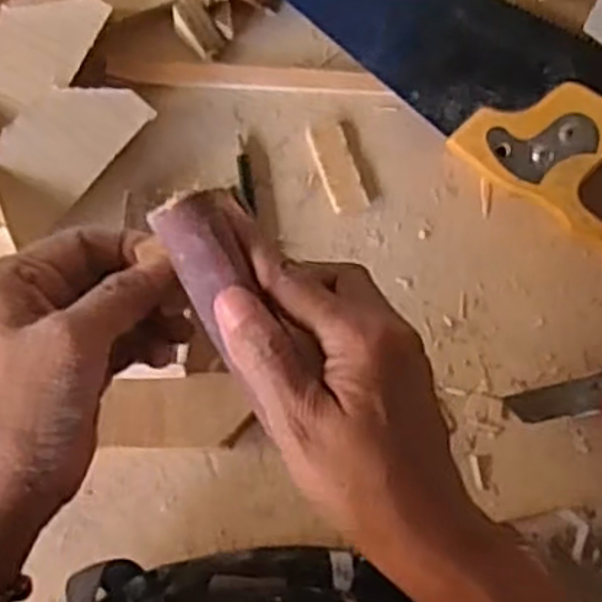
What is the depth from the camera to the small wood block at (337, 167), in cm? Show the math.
Opposite edges: (319, 121), (354, 213)
True size across the view ~ 5.7 cm
Size in the image = sqrt((354 - 319)**2 + (213 - 121)**2) = 98 px
Focal length ~ 880 px
Distance = focal length * true size / size in the image = 880 * 5.7 / 98 = 51.2 cm
